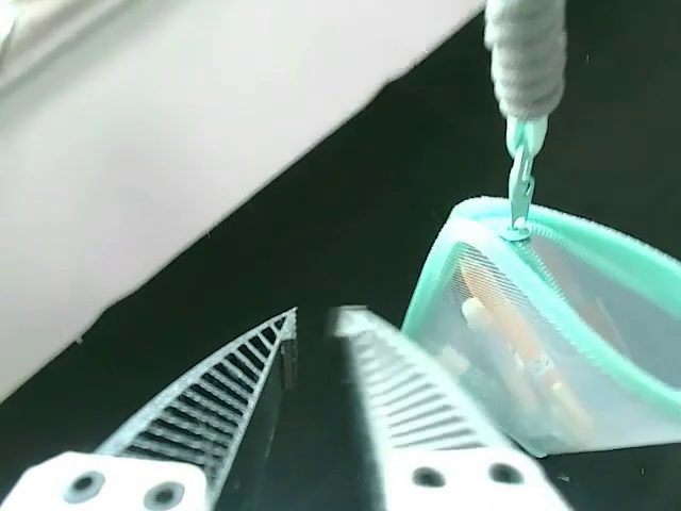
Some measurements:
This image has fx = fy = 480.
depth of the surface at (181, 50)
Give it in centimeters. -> 34.3 cm
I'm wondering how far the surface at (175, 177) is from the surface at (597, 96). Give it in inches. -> 15.9 in
